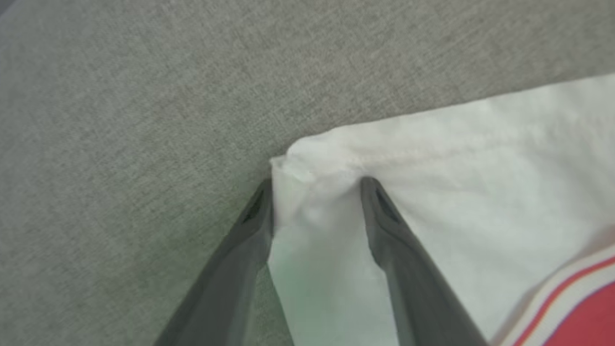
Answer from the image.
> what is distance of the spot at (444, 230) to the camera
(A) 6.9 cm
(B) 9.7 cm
B
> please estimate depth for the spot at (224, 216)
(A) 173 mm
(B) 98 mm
B
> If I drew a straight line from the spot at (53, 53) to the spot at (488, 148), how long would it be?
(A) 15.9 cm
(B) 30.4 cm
A
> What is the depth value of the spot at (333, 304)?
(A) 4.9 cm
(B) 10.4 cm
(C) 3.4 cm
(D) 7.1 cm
B
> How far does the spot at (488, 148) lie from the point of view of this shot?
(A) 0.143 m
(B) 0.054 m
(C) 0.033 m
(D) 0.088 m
D
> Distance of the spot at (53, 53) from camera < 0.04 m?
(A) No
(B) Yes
A
